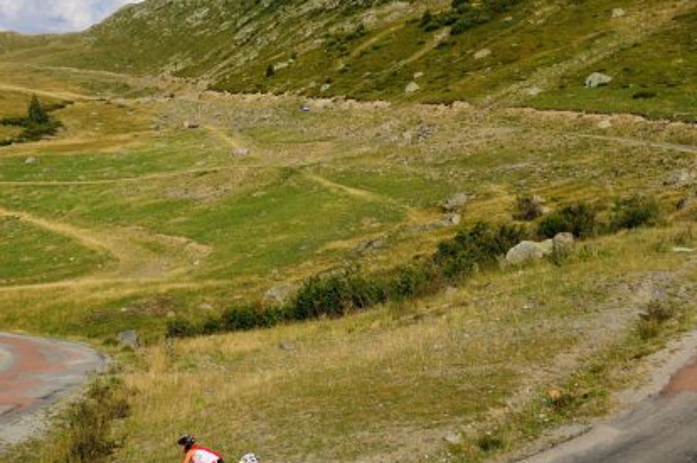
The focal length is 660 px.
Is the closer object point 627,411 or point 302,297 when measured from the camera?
point 627,411

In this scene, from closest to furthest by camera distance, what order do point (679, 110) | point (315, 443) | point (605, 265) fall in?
point (315, 443) < point (605, 265) < point (679, 110)

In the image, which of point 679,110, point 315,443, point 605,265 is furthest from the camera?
point 679,110

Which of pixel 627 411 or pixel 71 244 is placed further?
pixel 71 244

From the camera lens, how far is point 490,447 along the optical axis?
16578mm

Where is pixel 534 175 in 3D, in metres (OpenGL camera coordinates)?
(17.06, 5.16, -63.35)

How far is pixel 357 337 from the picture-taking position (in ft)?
101

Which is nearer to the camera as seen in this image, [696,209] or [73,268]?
[696,209]

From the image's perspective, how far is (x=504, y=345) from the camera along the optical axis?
77.7 feet

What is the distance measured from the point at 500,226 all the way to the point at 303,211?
22.5 m

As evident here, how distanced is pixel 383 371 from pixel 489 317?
256 inches

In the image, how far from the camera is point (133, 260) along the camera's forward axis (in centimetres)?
5672

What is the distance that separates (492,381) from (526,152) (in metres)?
54.7

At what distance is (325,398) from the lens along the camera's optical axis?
21.4 m

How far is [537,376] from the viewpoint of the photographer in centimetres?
2057

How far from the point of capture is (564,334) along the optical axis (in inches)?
938

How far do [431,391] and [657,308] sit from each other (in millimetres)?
9434

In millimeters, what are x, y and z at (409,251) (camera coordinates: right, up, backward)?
(4205, -1425, -47057)

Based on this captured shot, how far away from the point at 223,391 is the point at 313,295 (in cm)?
1526

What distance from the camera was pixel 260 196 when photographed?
228ft

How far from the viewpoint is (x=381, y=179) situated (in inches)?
2808

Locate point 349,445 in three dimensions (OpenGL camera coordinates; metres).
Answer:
(-0.02, -5.64, -17.49)

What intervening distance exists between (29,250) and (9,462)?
1843 inches
